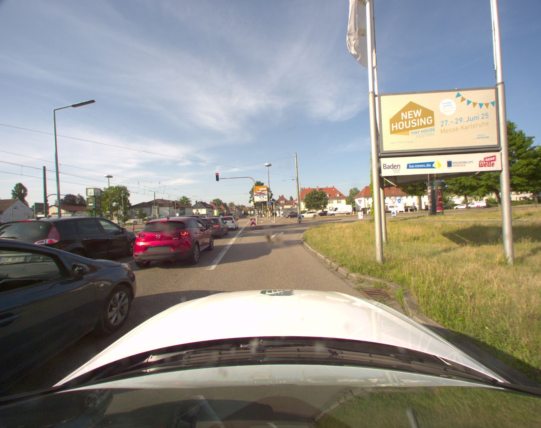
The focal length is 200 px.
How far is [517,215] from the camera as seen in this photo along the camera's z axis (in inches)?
639

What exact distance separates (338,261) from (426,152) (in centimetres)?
361

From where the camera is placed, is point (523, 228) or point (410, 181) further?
point (523, 228)

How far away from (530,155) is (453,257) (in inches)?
1288

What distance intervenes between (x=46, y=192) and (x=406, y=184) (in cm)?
4416

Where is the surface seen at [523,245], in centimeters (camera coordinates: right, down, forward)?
(837, 108, 681)

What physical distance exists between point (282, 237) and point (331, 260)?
7087 millimetres

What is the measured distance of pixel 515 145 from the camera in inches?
940

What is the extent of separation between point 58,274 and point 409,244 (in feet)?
29.5

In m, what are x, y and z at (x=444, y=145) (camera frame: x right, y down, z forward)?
(4.38, -1.69, 5.20)

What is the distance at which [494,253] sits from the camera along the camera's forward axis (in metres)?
5.40

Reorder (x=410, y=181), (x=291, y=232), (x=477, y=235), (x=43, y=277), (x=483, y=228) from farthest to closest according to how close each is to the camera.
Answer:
(x=291, y=232), (x=483, y=228), (x=477, y=235), (x=410, y=181), (x=43, y=277)

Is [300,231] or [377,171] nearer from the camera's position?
[377,171]

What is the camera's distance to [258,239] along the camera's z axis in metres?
12.7

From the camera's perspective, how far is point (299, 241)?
11125 millimetres

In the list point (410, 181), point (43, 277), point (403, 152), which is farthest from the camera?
point (410, 181)

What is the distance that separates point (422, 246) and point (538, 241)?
4111 mm

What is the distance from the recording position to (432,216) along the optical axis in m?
20.8

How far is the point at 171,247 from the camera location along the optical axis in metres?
5.83

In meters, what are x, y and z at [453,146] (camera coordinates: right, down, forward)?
(4.60, -1.68, 5.19)

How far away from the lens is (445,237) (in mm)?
8860

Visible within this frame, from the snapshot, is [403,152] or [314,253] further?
[314,253]

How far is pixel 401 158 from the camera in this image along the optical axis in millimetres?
5845
